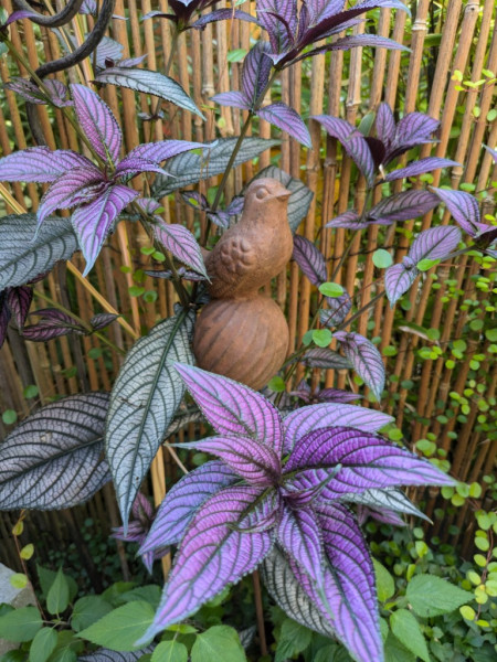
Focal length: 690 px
Is the green leaf at [120, 627] nearer than 100 centimeters to the camera or not? Answer: yes
The green leaf at [120, 627] to the purple leaf at [357, 462], how far? Answer: 27.3 centimeters
For this photo, is the purple leaf at [357, 462] or the terracotta bird statue closer to the camera? Answer: the purple leaf
Which has the larger distance to the camera, the broad leaf at [145, 405] or the point at [319, 353]? Answer: the point at [319, 353]
Can you tell if the point at [340, 541] is more than 97 centimeters away from the camera? Answer: no
depth of the point at [340, 533] Answer: 41.5 centimeters
How far does the point at [256, 64] lie from the point of view of this shot? Answer: 56.0 centimeters
